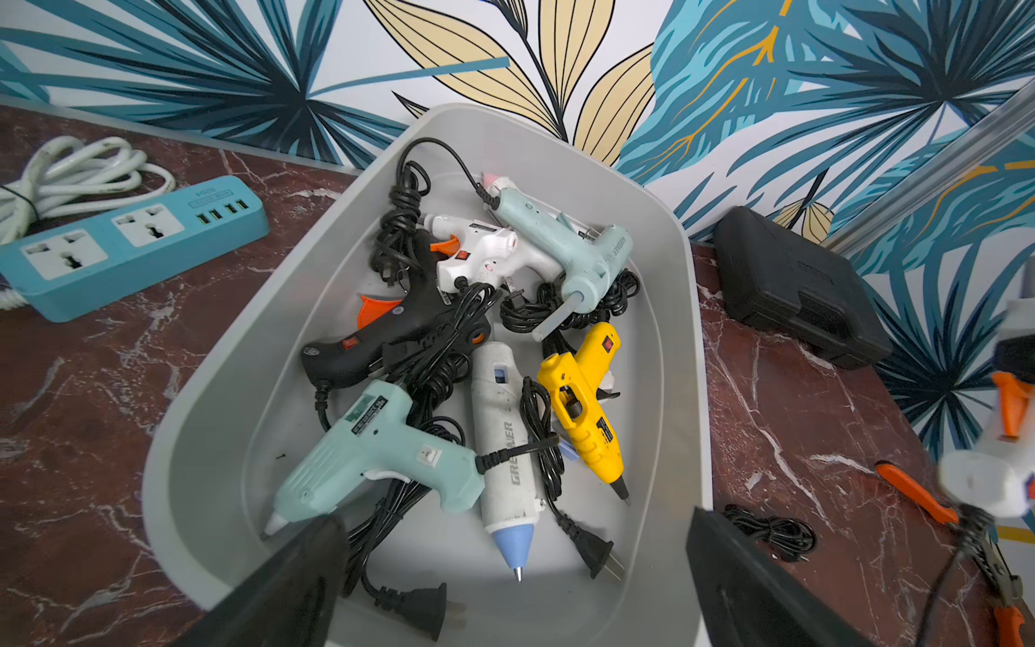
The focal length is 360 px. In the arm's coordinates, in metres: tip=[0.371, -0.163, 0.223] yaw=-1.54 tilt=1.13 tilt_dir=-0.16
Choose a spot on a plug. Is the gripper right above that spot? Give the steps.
Plug: pixel (418, 605)
Going straight down, the gripper lands at: (410, 575)
Gap right in the image ≈ 0.006 m
Gap up in the image ≈ -0.015 m
Image right, in the arm's axes = (cos(yaw), sin(yaw)) = (cos(-1.54), sin(-1.54)) = (0.031, -1.000)
Image up, in the arm's axes = (-sin(yaw), cos(yaw)) = (1.000, 0.031)
Move = gap right × image right + gap up × image up = 0.006 × (0.031, -1.000) + (-0.015) × (1.000, 0.031) = (-0.015, -0.006) m
Goal = tip + move = (0.371, -0.163) + (-0.015, -0.006) = (0.356, -0.169) m
Length of the move = √((-0.015)² + (-0.006)²) = 0.016 m
Lined up (within 0.02 m)? 0.016 < 0.02, so yes
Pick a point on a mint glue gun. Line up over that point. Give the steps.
Mint glue gun: pixel (591, 261)
Going straight down, the gripper lands at: (410, 575)
Gap right in the image ≈ 0.129 m
Gap up in the image ≈ 0.247 m
Image right, in the arm's axes = (cos(yaw), sin(yaw)) = (cos(-1.54), sin(-1.54)) = (0.031, -1.000)
Image up, in the arm's axes = (-sin(yaw), cos(yaw)) = (1.000, 0.031)
Move = gap right × image right + gap up × image up = 0.129 × (0.031, -1.000) + 0.247 × (1.000, 0.031) = (0.251, -0.121) m
Goal = tip + move = (0.371, -0.163) + (0.251, -0.121) = (0.622, -0.284) m
Length of the move = √(0.251² + (-0.121)²) = 0.279 m
Lined up before moving (within 0.02 m)? 0.279 ≥ 0.02, so no
